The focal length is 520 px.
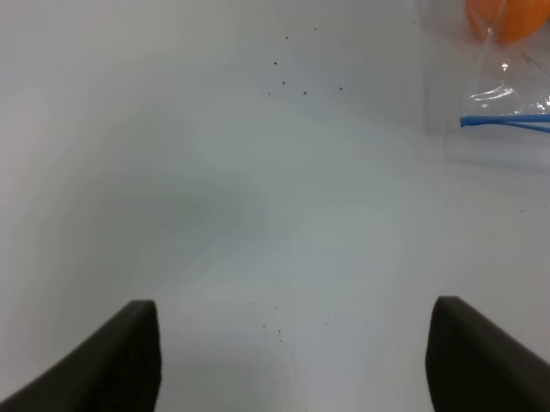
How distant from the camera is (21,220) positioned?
396 millimetres

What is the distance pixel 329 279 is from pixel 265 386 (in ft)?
0.289

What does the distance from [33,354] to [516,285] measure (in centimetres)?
33.9

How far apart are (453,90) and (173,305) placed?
0.310 metres

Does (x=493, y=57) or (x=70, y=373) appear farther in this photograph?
(x=493, y=57)

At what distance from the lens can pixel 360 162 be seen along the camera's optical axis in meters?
0.433

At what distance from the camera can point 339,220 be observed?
0.405m

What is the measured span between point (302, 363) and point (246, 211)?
0.123 m

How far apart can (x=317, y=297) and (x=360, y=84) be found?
0.686 ft

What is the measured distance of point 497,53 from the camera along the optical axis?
50.0 centimetres

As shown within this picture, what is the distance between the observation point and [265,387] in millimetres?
342

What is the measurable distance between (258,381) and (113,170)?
0.202 metres

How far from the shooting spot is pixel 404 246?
0.396 metres

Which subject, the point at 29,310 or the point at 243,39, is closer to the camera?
the point at 29,310

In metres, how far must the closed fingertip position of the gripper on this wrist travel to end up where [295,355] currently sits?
0.239

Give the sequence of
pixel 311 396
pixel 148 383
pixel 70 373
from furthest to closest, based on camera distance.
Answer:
pixel 311 396 > pixel 148 383 > pixel 70 373

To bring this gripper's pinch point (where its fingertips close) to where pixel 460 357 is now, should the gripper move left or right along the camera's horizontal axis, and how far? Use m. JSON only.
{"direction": "right", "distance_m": 0.032}

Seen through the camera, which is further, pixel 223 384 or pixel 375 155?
pixel 375 155

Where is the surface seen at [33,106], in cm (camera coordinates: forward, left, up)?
(44.9, 21.1, 8.8)

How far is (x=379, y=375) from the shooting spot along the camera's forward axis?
349mm

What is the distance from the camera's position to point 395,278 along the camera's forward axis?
383mm

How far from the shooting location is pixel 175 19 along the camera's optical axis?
509 mm

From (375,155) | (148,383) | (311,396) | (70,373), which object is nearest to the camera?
(70,373)

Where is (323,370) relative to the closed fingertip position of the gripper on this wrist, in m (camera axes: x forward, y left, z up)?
(0.225, -0.026, -0.077)

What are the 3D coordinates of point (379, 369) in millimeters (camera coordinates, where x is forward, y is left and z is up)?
(351, -67, -107)

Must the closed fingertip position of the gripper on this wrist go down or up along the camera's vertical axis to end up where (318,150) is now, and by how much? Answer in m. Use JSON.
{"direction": "up", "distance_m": 0.079}

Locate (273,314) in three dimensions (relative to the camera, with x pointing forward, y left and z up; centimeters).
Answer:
(36.6, 0.4, -7.4)
